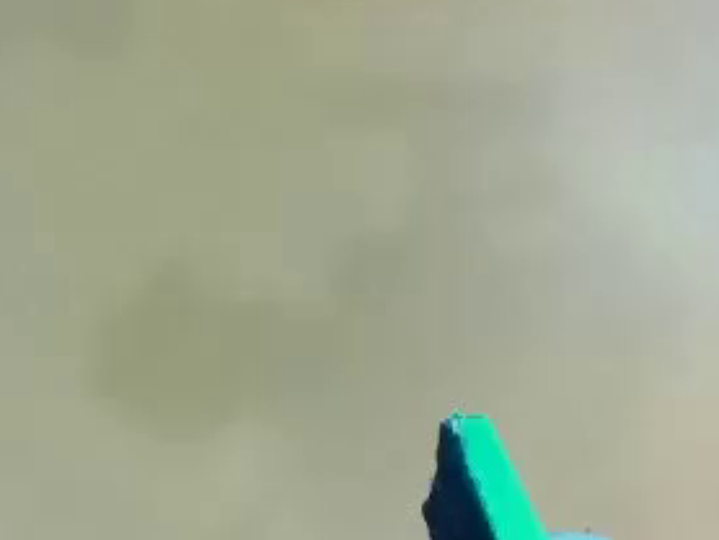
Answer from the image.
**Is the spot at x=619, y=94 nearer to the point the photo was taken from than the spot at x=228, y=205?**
No.

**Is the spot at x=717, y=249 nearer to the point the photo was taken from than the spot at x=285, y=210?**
No.

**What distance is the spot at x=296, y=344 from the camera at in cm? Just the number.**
31.6

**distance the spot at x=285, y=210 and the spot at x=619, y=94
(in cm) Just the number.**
14.7

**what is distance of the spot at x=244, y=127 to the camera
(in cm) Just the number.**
31.3

